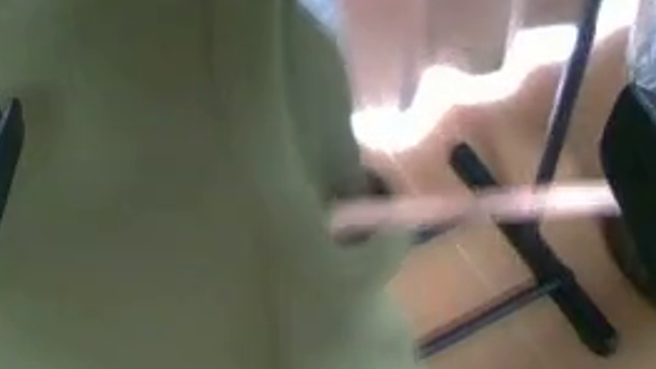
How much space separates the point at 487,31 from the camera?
4.327 feet

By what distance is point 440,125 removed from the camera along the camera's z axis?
1.385 m

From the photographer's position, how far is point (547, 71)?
1432 mm

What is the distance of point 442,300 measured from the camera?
123.7cm

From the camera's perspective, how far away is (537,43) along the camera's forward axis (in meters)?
1.415

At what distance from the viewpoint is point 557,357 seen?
1181 mm

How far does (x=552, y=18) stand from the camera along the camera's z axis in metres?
1.380

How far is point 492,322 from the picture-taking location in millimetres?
1209
